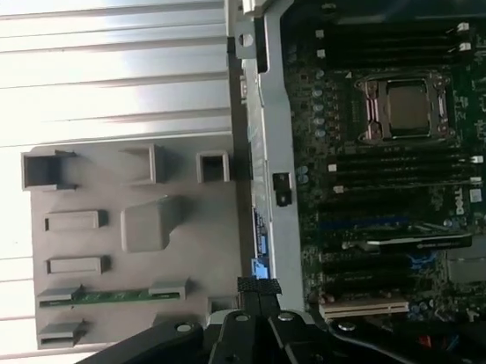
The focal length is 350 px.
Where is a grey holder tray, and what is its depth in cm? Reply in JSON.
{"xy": [131, 249], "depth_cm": 22.5}
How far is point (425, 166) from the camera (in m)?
0.357
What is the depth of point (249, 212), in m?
0.357
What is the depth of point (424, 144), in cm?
35.9
